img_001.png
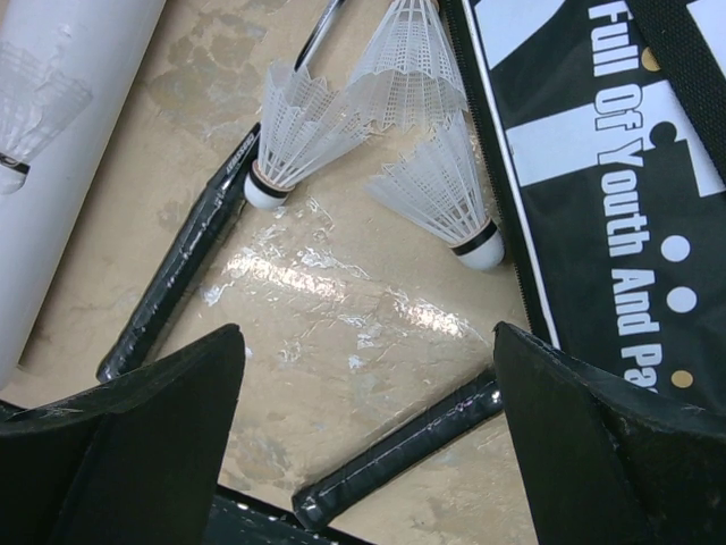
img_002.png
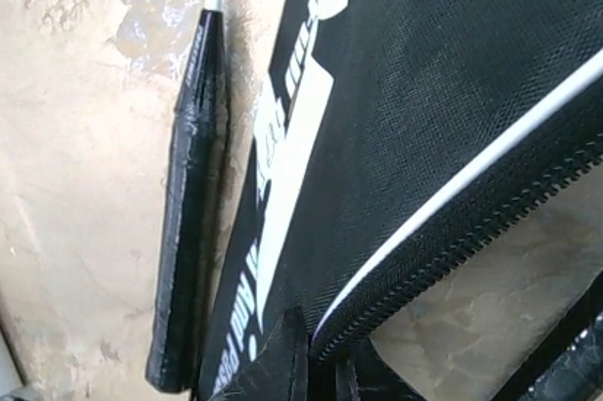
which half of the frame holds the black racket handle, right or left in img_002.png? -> left
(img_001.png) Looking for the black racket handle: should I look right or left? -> left
